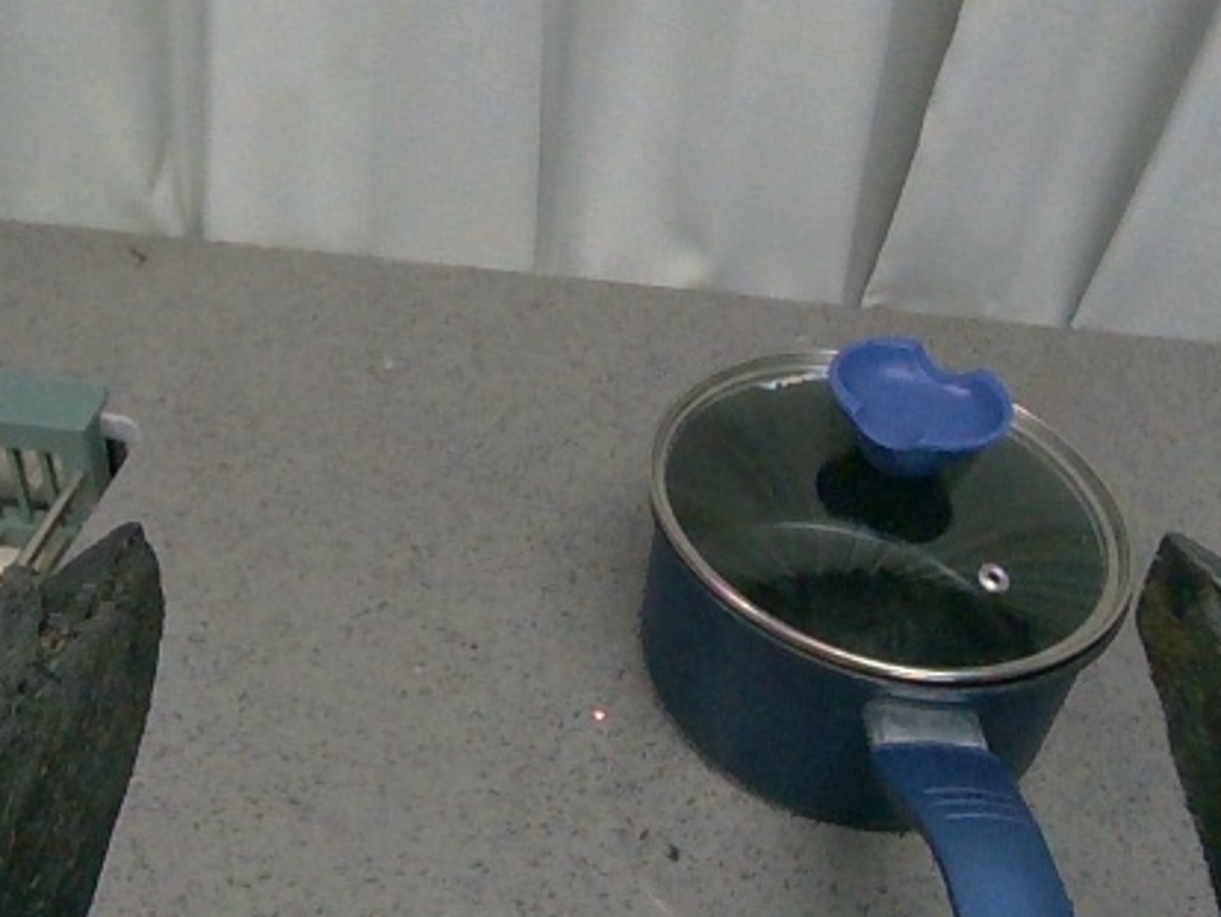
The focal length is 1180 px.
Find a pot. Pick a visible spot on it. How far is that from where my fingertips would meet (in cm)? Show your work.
Where the fingertips would meet: at (652, 569), depth ~ 10.2 cm
Pot: at (892, 644), depth ~ 36.4 cm
Ahead = object depth - fingertip depth = 36.4 - 10.2 = 26.2 cm
Right of the fingertips ~ 10.1 cm
Down from the fingertips ~ 7.1 cm
Straight-line distance = sqrt(ahead**2 + right**2 + down**2) = sqrt(26.2**2 + 10.1**2 + 7.1**2) = 29.0 cm
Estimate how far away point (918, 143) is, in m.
0.64
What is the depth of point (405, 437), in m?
0.58
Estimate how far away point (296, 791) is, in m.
0.40
